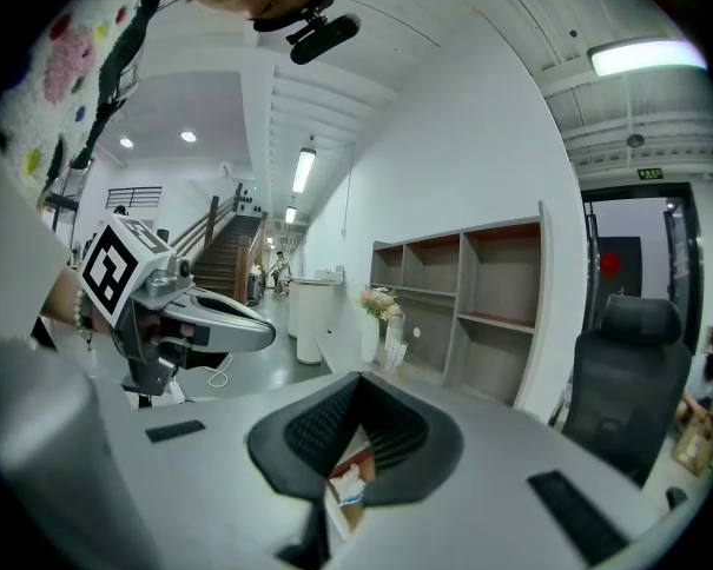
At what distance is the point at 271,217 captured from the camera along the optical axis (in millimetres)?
4310

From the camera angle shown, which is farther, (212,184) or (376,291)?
(212,184)

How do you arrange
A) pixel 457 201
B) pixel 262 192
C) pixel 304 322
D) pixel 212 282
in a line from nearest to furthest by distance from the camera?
pixel 457 201 → pixel 304 322 → pixel 212 282 → pixel 262 192

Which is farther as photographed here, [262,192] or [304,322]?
[262,192]

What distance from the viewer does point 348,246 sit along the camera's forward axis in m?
1.827

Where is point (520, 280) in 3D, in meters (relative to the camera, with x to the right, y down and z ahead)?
(0.505, -0.014, 0.433)

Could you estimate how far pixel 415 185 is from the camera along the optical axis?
92.6cm

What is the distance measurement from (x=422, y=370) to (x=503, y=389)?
322 millimetres

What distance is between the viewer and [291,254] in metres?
4.493

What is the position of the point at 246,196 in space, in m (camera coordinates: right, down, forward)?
(-3.445, -2.791, 4.792)

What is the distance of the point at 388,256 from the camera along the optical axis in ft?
3.573

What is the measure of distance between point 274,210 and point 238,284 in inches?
105.05

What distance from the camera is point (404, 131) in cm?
101.4

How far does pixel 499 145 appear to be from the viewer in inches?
18.10

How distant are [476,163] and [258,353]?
2.076 meters

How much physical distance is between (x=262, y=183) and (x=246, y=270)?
167.6cm

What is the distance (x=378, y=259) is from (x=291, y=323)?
1.481 m

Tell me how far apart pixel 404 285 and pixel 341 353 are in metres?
0.435

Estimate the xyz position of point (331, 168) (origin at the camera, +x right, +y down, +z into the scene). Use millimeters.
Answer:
(-413, -1904, 2625)

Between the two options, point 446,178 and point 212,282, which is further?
point 212,282

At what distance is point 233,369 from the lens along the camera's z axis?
1.175 m

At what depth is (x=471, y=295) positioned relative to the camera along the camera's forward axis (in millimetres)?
549

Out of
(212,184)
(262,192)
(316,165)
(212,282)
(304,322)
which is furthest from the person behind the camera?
(212,184)
